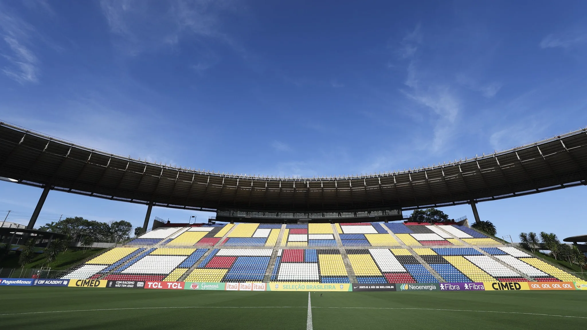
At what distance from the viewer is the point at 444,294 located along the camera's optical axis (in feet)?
66.6

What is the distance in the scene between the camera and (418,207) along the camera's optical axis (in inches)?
1870

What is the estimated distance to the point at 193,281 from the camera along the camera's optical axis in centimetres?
2614

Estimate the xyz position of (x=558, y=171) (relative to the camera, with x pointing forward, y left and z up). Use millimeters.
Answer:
(35469, -39472, -918)

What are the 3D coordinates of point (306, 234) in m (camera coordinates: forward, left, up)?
(42.16, -2.31, -12.25)

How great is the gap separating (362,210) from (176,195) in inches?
1488

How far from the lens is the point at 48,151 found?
3484 centimetres

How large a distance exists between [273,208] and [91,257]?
30484 millimetres

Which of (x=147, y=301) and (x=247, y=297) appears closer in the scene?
(x=147, y=301)

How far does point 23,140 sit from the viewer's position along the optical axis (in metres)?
32.9

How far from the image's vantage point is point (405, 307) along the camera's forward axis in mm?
12219

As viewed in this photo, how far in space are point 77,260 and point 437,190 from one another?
2420 inches

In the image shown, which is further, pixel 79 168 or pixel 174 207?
pixel 174 207

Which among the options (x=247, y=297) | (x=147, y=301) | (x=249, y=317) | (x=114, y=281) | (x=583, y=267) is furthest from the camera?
(x=583, y=267)

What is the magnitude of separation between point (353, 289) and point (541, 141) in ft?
109

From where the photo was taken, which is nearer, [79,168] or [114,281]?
[114,281]

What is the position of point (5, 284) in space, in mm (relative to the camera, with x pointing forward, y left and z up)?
(25234, 30512, -12621)

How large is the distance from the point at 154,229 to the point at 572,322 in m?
53.3

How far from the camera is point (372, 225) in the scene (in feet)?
151

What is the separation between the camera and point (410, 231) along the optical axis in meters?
42.2

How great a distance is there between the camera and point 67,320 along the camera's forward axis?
324 inches

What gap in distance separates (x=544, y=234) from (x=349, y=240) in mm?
31055

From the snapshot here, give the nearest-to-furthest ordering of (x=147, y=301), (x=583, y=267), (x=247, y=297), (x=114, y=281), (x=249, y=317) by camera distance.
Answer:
1. (x=249, y=317)
2. (x=147, y=301)
3. (x=247, y=297)
4. (x=114, y=281)
5. (x=583, y=267)
